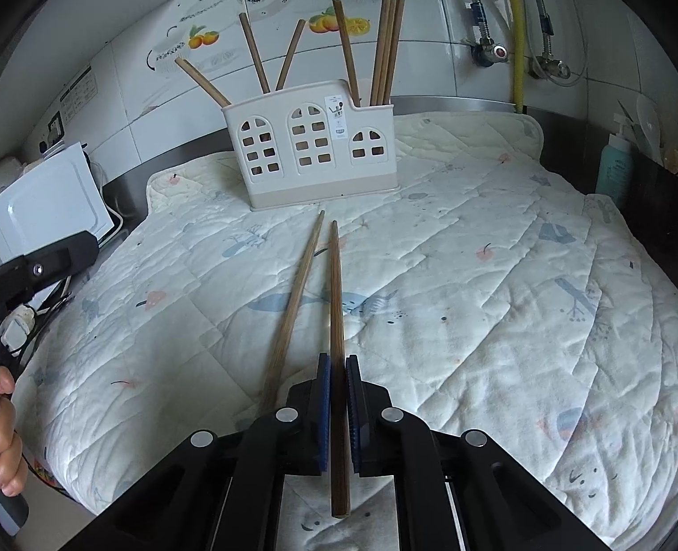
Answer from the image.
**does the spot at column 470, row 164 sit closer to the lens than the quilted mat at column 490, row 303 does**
Nope.

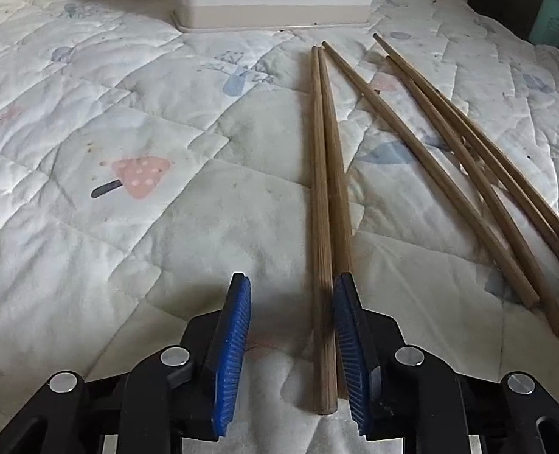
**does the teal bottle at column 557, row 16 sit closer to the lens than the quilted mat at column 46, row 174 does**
Nope.

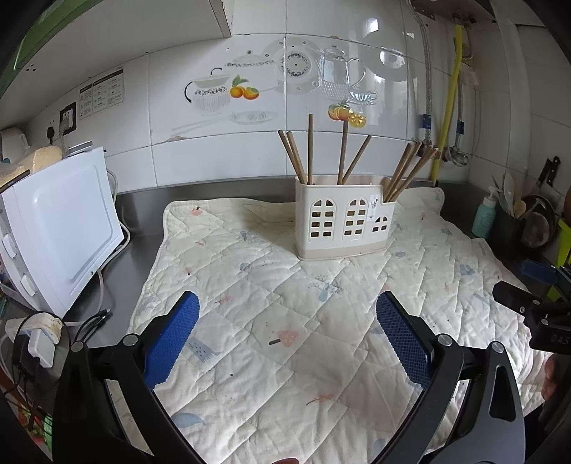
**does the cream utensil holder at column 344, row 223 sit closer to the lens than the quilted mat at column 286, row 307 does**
Nope.

